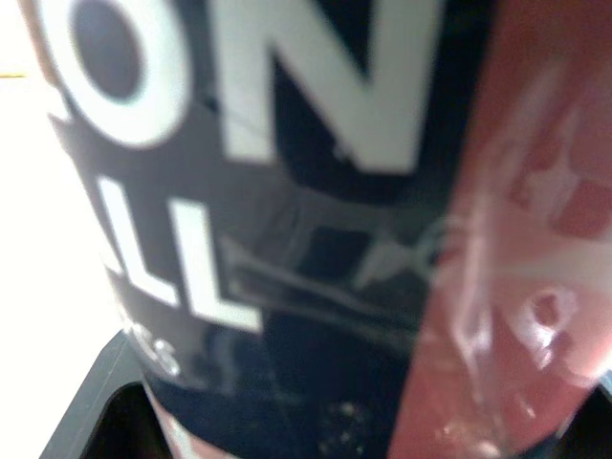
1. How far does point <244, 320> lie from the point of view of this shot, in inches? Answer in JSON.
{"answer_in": 1.9}
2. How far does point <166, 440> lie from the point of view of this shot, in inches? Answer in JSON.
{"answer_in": 2.7}
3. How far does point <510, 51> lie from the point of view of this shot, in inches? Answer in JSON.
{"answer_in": 1.4}
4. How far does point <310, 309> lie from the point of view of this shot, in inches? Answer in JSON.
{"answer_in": 1.8}
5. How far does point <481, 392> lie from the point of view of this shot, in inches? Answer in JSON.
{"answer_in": 2.1}
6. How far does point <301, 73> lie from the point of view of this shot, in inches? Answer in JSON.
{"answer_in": 1.4}
